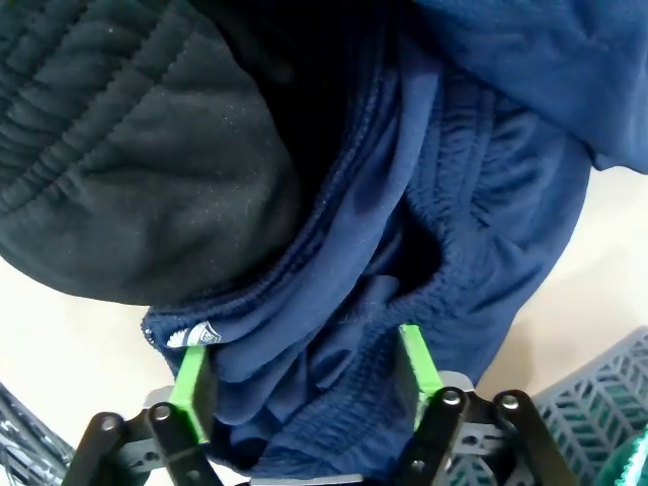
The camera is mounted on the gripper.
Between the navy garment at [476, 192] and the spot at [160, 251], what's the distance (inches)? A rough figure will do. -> approximately 4 inches
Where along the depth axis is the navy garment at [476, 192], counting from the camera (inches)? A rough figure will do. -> approximately 5 inches
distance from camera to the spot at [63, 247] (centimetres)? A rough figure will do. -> approximately 8 centimetres
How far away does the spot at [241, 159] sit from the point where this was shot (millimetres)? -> approximately 85 millimetres
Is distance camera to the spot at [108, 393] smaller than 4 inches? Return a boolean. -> false
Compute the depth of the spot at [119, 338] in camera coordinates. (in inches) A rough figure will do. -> approximately 7 inches
